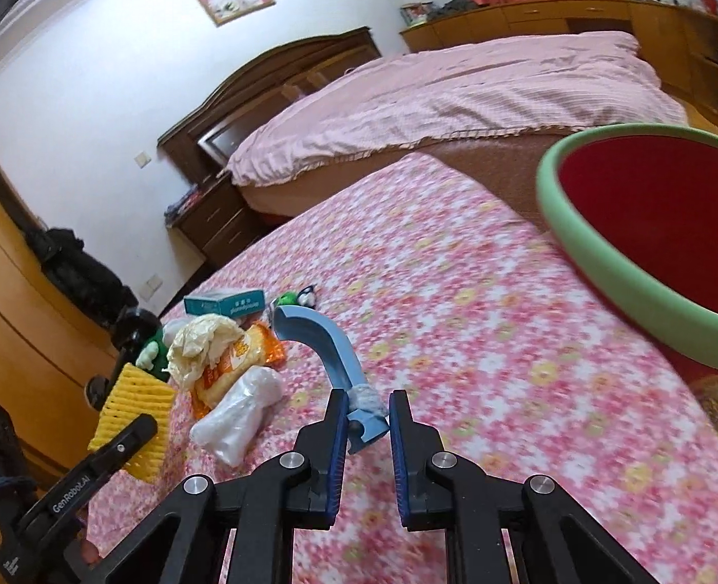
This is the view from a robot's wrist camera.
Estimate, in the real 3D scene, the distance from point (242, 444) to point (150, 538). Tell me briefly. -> The 3D distance between point (242, 444) and point (150, 538) comes to 13.9 centimetres.
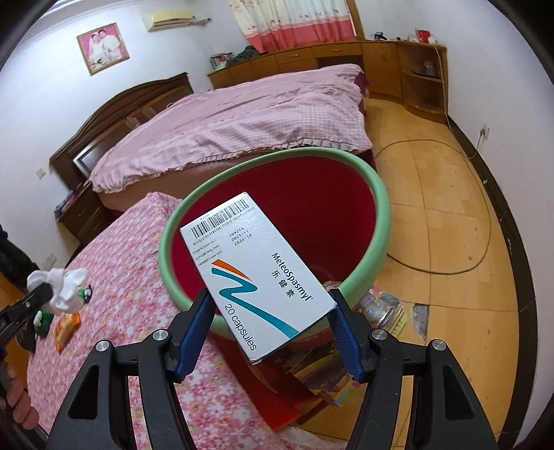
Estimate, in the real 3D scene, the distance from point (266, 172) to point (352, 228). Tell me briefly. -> The 3D distance between point (266, 172) and point (352, 228) comes to 14.4 centimetres.
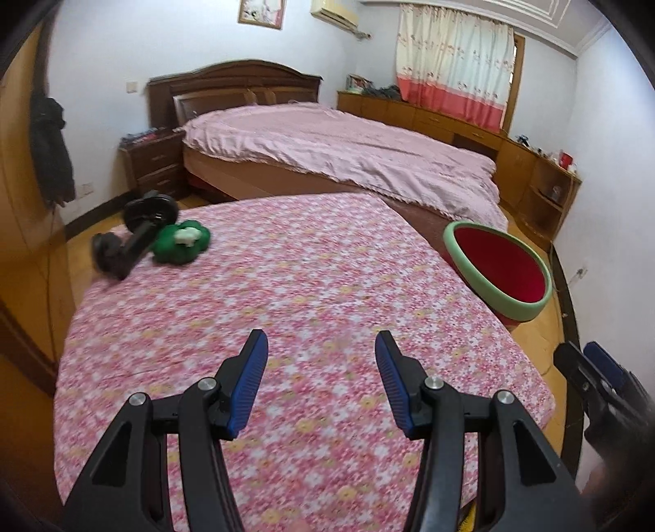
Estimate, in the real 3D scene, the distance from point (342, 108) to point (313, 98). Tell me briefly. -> The 3D distance between point (342, 108) and point (313, 98) comes to 67.5 centimetres.
